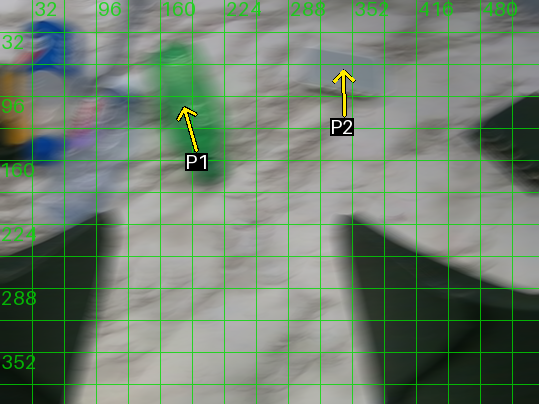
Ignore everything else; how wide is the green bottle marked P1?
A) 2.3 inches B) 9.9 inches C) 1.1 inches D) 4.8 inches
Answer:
A) 2.3 inches
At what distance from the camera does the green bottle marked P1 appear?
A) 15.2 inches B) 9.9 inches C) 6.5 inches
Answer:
A) 15.2 inches
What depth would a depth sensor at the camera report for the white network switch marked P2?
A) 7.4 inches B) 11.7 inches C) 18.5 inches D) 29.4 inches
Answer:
C) 18.5 inches
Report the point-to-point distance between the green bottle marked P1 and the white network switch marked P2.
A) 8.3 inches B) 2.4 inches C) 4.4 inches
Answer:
A) 8.3 inches
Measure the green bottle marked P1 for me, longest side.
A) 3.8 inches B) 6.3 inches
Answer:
B) 6.3 inches
